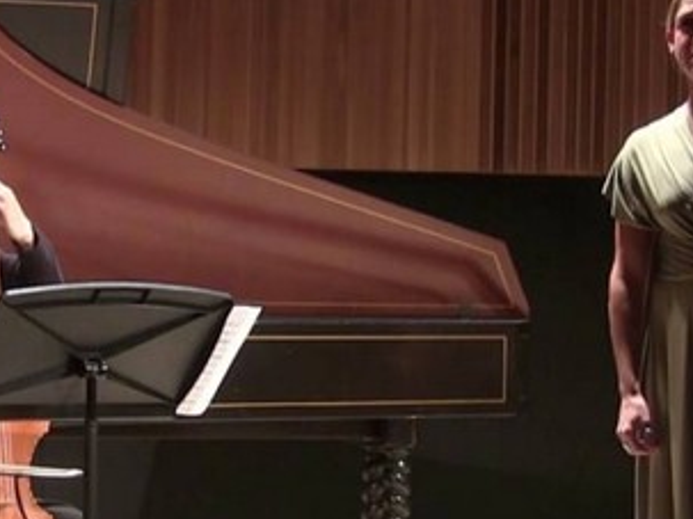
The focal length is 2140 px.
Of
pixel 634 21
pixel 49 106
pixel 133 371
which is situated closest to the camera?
pixel 133 371

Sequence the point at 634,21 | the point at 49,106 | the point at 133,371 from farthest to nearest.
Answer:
the point at 634,21 > the point at 49,106 > the point at 133,371

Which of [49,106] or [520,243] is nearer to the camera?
[49,106]

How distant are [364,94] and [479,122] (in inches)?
14.9

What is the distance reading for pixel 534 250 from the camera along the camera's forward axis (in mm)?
7065

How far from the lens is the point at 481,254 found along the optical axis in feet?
17.2

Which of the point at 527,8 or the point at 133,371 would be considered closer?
the point at 133,371

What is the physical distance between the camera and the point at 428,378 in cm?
516

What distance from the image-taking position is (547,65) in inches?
271

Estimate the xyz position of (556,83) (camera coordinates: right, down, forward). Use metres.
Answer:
(0.67, -0.57, 6.88)

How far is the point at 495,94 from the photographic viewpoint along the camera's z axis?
6.91 meters

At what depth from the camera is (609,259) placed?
7081 mm

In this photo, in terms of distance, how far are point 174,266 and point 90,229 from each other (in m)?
0.22

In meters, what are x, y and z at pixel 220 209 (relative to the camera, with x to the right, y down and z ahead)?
(-0.29, -0.12, 5.00)

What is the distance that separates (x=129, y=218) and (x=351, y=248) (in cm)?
56

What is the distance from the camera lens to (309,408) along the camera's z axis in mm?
5018

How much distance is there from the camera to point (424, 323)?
5.15m

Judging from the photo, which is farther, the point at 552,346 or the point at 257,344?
the point at 552,346

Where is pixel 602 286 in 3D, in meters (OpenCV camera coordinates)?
(0.84, 0.09, 7.04)

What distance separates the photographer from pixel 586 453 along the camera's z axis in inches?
280

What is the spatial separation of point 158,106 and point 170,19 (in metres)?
0.28

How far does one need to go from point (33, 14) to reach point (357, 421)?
1.29 meters

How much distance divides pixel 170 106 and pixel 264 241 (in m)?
1.95
